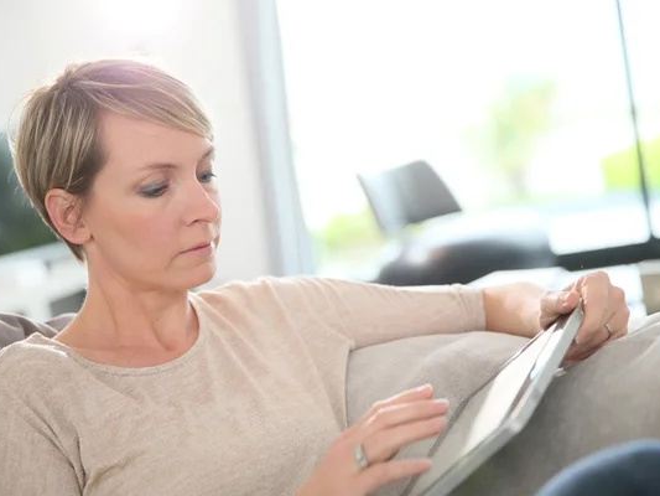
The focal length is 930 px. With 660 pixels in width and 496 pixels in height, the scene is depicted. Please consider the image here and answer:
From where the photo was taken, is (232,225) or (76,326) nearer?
(76,326)

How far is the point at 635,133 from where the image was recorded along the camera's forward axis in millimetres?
3554

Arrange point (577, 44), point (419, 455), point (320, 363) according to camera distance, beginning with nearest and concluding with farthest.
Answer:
point (419, 455) < point (320, 363) < point (577, 44)

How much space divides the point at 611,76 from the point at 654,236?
2.09 ft

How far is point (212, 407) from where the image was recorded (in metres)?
1.21

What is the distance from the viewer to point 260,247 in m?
4.15

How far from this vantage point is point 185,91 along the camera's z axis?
127cm

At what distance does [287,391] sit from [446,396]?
22 centimetres

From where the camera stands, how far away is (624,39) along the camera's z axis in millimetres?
3498

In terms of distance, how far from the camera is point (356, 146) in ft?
13.3

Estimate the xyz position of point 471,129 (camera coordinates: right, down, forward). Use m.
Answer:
(0.59, -0.50, 3.91)

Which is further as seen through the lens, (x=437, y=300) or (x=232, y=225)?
(x=232, y=225)

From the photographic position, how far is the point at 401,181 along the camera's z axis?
13.1ft

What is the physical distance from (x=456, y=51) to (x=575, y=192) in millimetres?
755

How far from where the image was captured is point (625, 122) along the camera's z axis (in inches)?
141

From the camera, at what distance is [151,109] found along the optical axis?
48.2 inches

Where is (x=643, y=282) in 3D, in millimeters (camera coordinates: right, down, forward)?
(736, 80, 2191)

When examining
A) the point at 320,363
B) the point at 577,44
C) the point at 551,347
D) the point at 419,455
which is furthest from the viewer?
the point at 577,44

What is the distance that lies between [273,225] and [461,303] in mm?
2683

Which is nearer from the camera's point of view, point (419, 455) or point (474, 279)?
point (419, 455)

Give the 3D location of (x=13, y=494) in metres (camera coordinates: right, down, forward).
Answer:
(-0.37, 0.28, 1.07)

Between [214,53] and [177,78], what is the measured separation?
9.27 ft

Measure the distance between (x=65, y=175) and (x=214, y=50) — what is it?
2.90 metres
